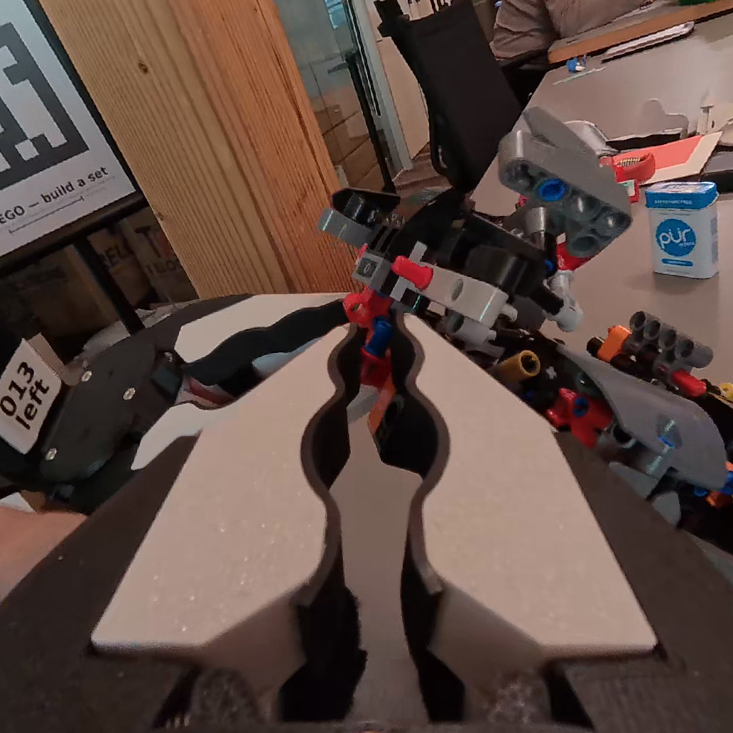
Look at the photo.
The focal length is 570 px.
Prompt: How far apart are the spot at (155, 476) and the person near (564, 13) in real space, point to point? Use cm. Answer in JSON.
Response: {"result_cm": 199.7}

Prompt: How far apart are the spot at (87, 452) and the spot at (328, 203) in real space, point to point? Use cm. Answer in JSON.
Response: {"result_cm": 59.4}

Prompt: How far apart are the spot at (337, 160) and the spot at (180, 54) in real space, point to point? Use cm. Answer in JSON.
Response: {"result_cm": 352.6}

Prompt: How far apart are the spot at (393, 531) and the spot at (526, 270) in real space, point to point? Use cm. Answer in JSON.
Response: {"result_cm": 24.7}

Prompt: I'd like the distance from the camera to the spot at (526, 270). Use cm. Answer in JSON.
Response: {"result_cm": 14.0}

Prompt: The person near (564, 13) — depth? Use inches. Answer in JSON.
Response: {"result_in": 66.0}

